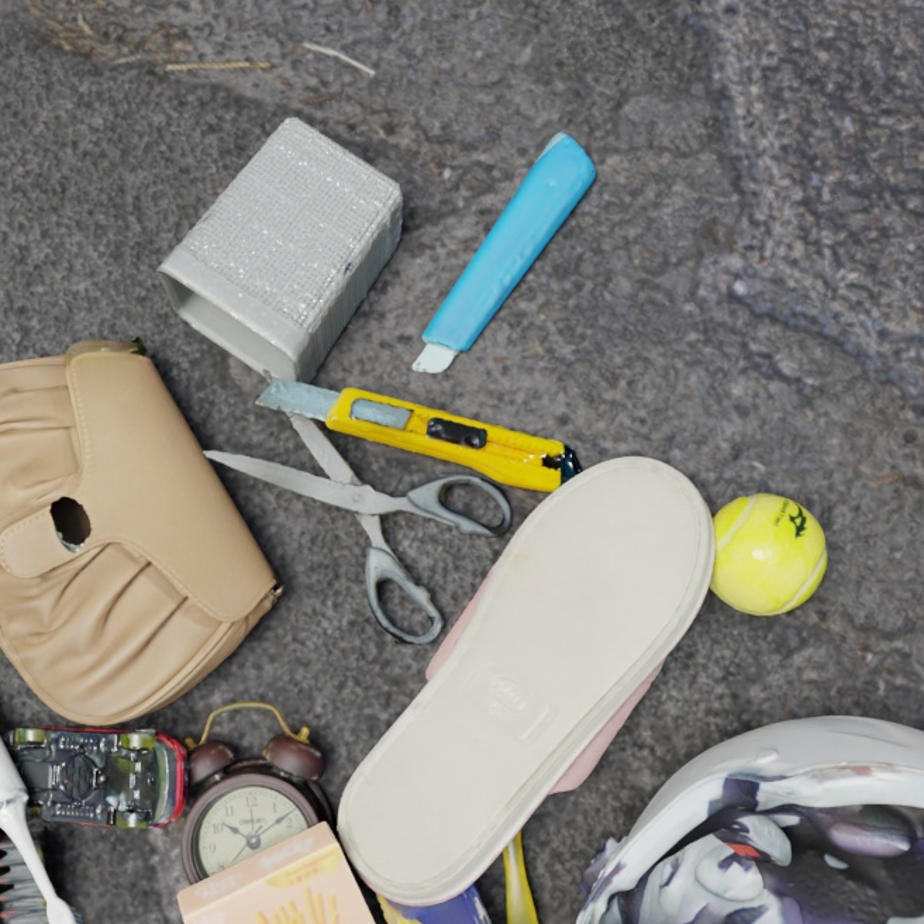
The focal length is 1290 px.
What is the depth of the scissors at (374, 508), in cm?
71.0
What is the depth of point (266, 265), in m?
0.669
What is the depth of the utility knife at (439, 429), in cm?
70.5
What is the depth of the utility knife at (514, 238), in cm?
74.3
